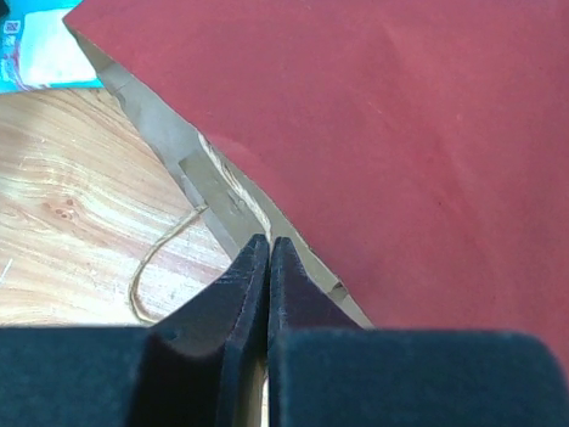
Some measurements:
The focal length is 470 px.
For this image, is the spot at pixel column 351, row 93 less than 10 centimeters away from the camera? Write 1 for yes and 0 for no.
0

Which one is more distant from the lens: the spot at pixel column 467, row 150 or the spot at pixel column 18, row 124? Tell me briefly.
the spot at pixel column 18, row 124

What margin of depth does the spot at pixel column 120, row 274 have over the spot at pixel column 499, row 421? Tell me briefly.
The spot at pixel column 120, row 274 sits 33.7 centimeters further back.

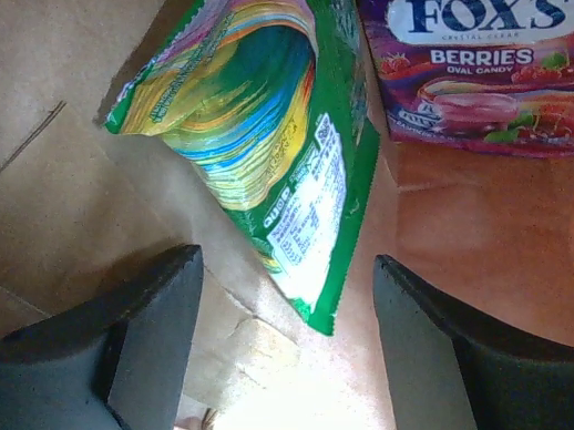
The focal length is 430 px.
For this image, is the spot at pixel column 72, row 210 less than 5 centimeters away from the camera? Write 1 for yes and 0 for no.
0

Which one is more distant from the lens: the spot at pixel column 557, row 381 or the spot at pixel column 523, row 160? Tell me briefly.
the spot at pixel column 523, row 160

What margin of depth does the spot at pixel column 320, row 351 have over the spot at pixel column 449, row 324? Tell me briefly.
The spot at pixel column 320, row 351 sits 14.7 centimeters further back.

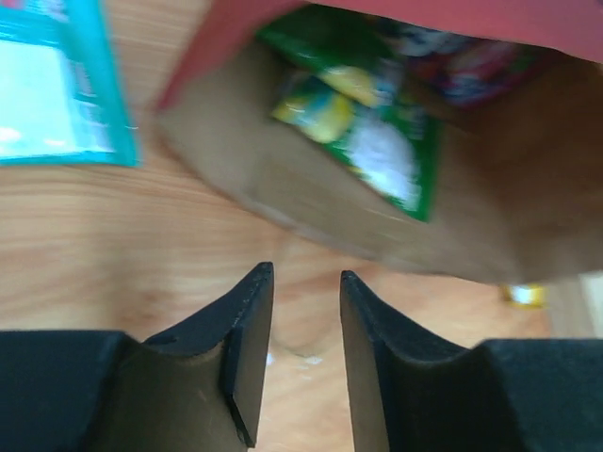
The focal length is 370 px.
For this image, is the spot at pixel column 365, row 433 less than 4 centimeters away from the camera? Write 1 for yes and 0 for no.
0

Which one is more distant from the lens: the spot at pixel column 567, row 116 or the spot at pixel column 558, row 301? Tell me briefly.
the spot at pixel column 558, row 301

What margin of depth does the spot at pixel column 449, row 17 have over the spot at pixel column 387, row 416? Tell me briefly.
The spot at pixel column 449, row 17 sits 8.1 centimeters further back.

